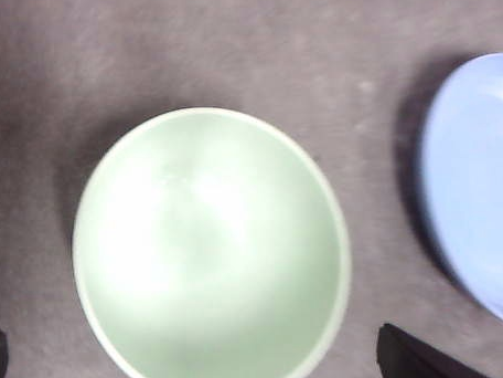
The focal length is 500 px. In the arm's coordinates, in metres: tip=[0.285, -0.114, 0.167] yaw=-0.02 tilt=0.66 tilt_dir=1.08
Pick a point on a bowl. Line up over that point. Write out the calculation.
Bowl: pixel (212, 255)
Going straight down, the gripper lands at: (121, 339)
Offset right in the picture ≈ 0.057 m
Offset up in the picture ≈ 0.043 m
Picture right, in the arm's axes = (cos(yaw), sin(yaw)) = (cos(-0.02), sin(-0.02)) = (1.000, -0.020)
Picture up, in the arm's axes = (-sin(yaw), cos(yaw)) = (0.020, 1.000)
Move = offset right × picture right + offset up × picture up = 0.057 × (1.000, -0.020) + 0.043 × (0.020, 1.000) = (0.058, 0.042) m
New position = tip + move = (0.285, -0.114) + (0.058, 0.042) = (0.343, -0.072) m
Distance to move = √(0.058² + 0.042²) = 0.072 m
Lined up before moving (within 0.02 m)? 0.072 ≥ 0.02, so no
